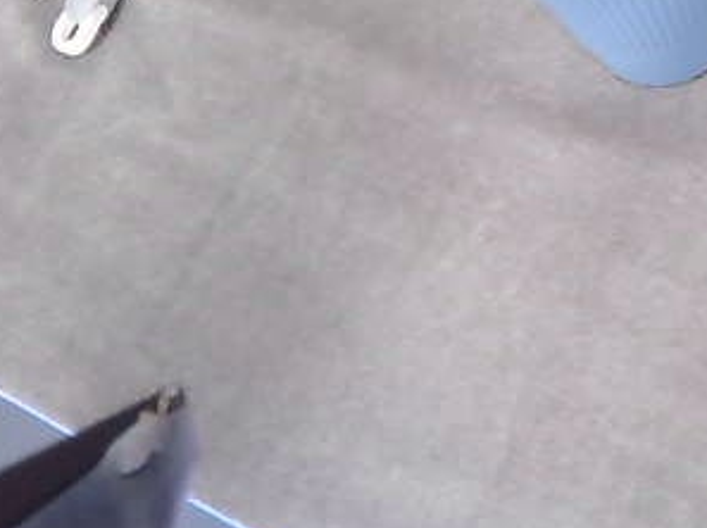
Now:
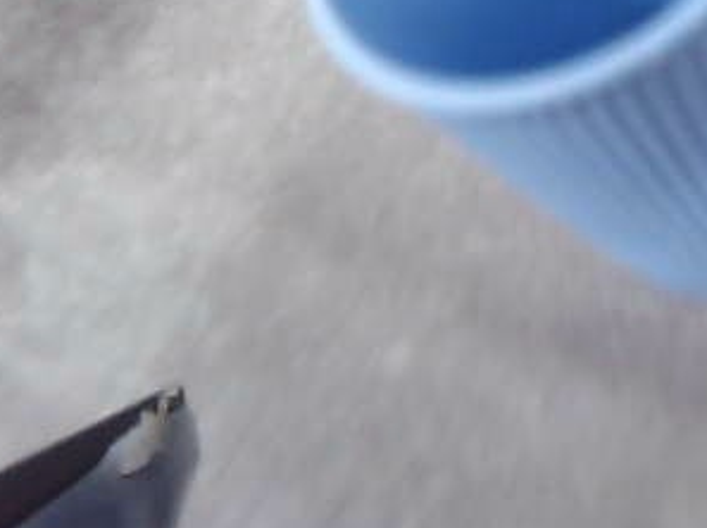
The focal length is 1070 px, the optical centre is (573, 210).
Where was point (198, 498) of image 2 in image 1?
[332, 222]
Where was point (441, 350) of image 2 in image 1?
[489, 125]
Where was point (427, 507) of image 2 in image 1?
[490, 218]
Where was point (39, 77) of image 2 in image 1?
out of view
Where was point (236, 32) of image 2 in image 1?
out of view
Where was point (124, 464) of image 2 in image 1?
on the gripper
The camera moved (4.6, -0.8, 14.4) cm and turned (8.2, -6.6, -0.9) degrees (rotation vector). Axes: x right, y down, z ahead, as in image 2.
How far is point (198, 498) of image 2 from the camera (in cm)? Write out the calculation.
In image 1: (332, 222)
Lens distortion: small
Corrected for the turn = (332, 222) rotated by (-8.2, 6.6, 0.9) degrees = (456, 372)
Disparity in x = 456 - 198 = 258 px
Pixels from centre = 456 - 573 = -117 px
Depth = (focal length * move right - pixels from centre * move ahead) / disparity = (1070 * 4.6 - (-117) * 14.4) / 258 = (4922 - (-1684.8)) / 258 = 6606.8 / 258 = 25.6 cm
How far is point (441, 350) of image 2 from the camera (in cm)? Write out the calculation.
In image 1: (489, 125)
Lens distortion: small
Corrected for the turn = (489, 125) rotated by (-8.2, 6.6, 0.9) degrees = (613, 278)
Disparity in x = 613 - 441 = 172 px
Pixels from centre = 613 - 573 = 40 px
Depth = (focal length * move right - pixels from centre * move ahead) / disparity = (1070 * 4.6 - 40 * 14.4) / 172 = (4922 - 576) / 172 = 4346 / 172 = 25.3 cm
